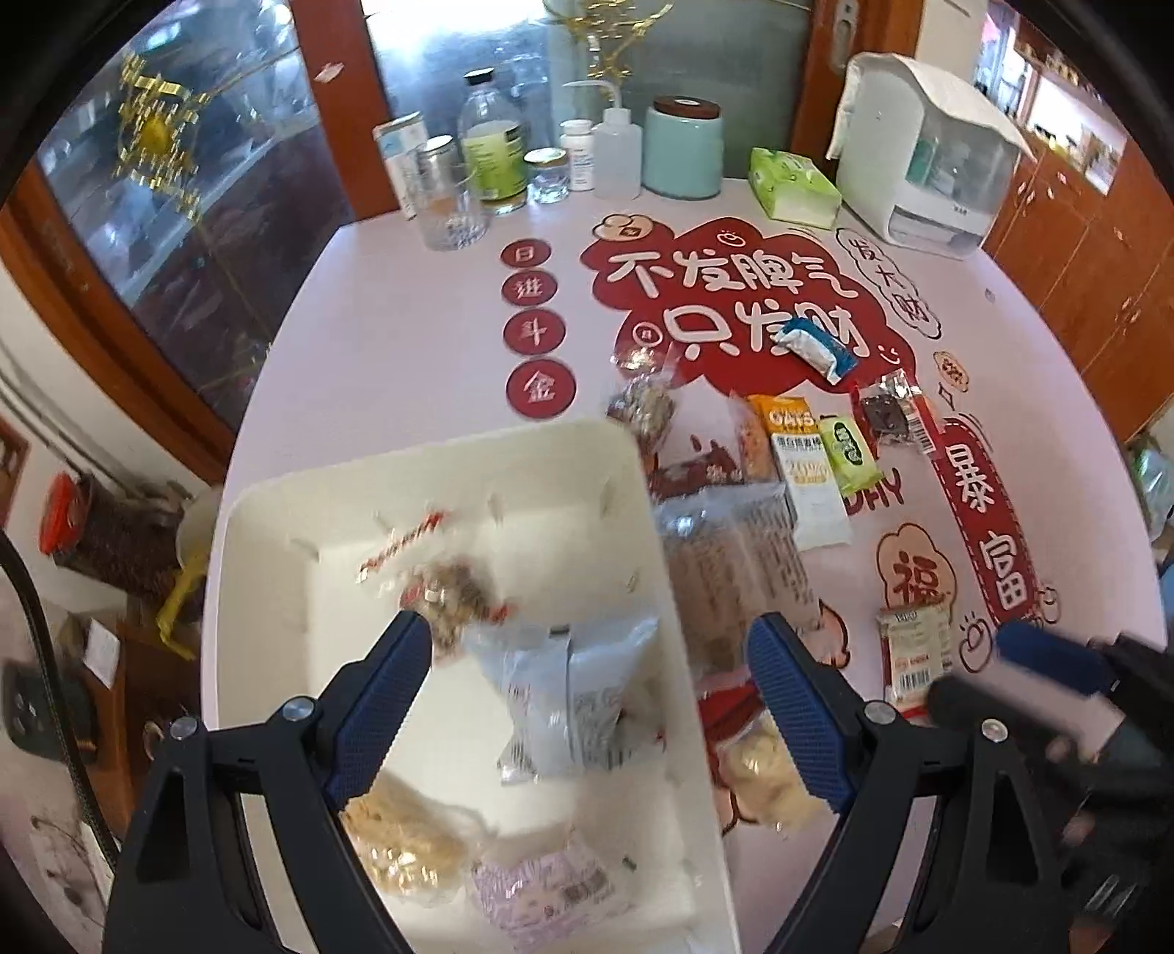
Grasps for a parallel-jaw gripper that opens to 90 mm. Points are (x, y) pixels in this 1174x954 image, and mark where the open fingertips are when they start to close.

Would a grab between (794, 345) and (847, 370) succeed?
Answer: No

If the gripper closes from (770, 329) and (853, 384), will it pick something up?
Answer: Yes

